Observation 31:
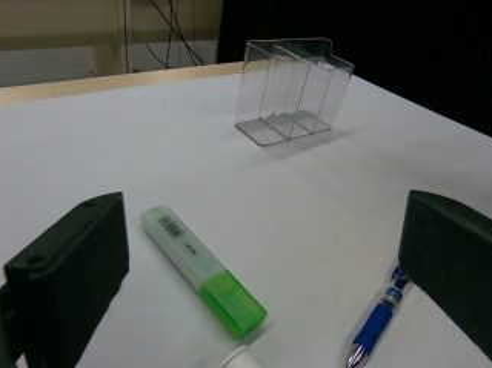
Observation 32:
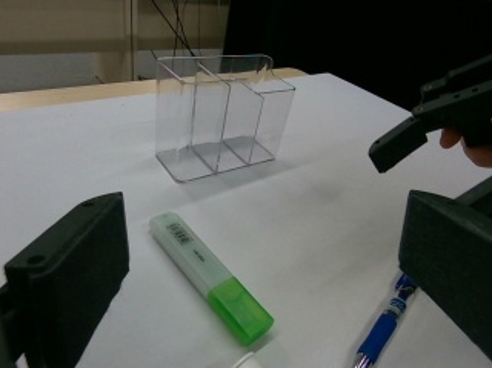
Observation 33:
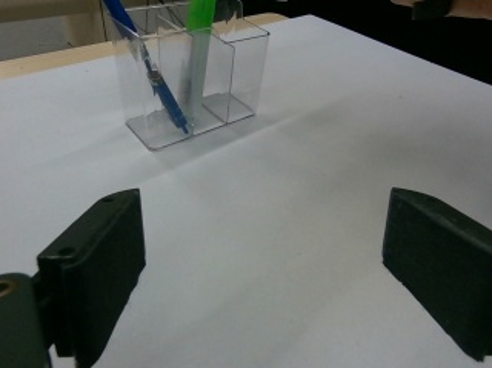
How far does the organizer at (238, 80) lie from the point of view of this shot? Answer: 31.3 centimetres
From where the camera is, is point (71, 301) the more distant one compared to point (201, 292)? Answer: No
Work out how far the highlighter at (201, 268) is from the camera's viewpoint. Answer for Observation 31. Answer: 22.0 centimetres
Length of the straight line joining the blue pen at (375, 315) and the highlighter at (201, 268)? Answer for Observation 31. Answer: 11.8 centimetres
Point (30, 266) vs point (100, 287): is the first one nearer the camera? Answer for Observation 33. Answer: No
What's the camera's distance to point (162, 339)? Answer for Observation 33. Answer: 18.3 centimetres
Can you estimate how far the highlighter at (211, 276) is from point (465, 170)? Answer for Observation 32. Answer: 40.2 centimetres
